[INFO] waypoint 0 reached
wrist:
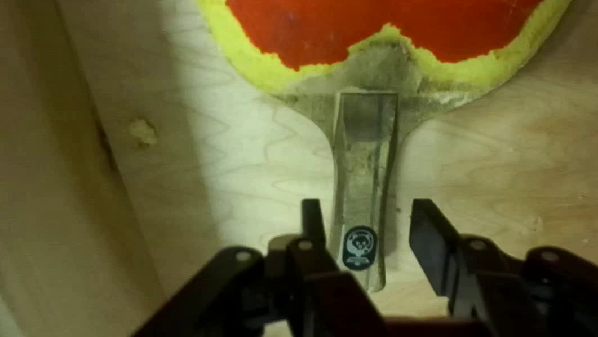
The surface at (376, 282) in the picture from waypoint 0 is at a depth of 217 mm.
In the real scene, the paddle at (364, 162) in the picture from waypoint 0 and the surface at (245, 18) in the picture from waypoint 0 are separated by 82 mm, point to point.
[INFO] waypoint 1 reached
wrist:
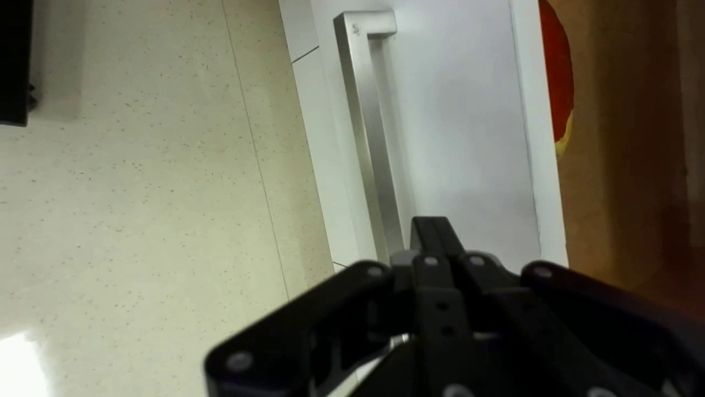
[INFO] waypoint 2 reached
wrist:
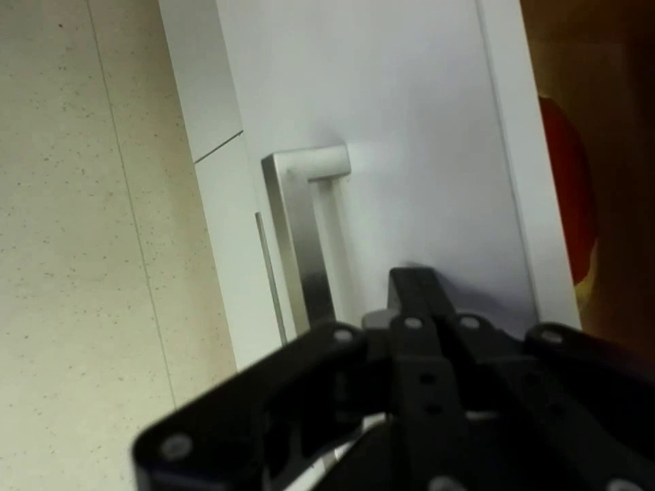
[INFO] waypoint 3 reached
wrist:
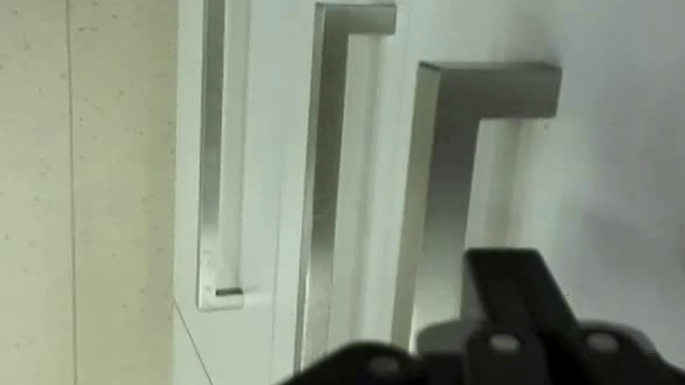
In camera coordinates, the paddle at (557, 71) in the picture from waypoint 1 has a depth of 374 mm.
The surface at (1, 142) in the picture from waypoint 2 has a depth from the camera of 780 mm.
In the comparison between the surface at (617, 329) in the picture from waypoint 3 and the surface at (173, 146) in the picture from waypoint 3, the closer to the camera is the surface at (617, 329) in the picture from waypoint 3.
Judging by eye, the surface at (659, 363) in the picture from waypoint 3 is 123 mm from the camera.
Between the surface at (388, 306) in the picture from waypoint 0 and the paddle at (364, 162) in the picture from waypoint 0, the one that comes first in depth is the paddle at (364, 162) in the picture from waypoint 0.
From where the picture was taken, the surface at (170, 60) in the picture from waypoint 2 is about 948 mm away.
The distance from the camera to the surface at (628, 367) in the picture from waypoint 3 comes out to 121 mm.
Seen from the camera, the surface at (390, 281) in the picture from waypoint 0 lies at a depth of 242 mm.
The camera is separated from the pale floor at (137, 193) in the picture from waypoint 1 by 826 mm.
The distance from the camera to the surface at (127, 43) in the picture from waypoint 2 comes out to 911 mm.
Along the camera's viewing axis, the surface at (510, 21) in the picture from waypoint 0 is 172 mm out.
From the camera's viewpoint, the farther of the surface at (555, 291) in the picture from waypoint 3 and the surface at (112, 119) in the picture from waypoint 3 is the surface at (112, 119) in the picture from waypoint 3.
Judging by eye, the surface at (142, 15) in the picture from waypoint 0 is 174 mm from the camera.
